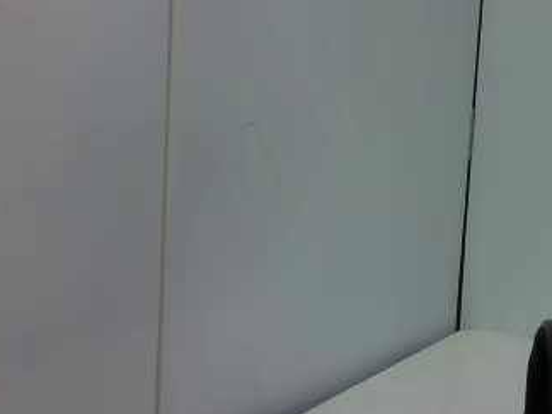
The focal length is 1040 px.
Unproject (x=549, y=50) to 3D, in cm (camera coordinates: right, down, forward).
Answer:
(23.4, -13.4, 87.2)

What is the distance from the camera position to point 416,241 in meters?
0.874

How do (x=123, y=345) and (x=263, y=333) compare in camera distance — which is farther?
(x=263, y=333)

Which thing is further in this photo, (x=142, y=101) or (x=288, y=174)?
(x=288, y=174)

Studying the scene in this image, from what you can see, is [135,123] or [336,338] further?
[336,338]

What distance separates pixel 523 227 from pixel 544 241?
0.022 meters

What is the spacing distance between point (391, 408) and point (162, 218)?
0.260 meters

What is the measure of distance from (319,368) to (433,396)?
3.61 inches

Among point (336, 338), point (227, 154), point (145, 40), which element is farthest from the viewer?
point (336, 338)

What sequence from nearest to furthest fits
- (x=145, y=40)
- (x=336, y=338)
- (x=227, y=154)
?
(x=145, y=40)
(x=227, y=154)
(x=336, y=338)

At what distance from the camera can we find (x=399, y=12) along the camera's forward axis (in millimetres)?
787

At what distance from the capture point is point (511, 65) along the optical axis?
893 millimetres

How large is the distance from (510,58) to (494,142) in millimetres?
76

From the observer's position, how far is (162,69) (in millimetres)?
584

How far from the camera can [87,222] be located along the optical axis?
560mm

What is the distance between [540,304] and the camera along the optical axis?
0.920 meters

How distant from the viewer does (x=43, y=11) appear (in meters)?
0.511

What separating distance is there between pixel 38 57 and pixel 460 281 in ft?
1.804

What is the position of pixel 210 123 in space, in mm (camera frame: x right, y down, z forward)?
(-39, -50, 627)

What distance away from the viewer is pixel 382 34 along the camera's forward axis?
2.530 feet

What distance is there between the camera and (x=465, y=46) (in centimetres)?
88.9

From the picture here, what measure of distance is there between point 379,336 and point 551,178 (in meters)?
0.208

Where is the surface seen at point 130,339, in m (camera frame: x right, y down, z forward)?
(-0.082, 0.075, 0.602)
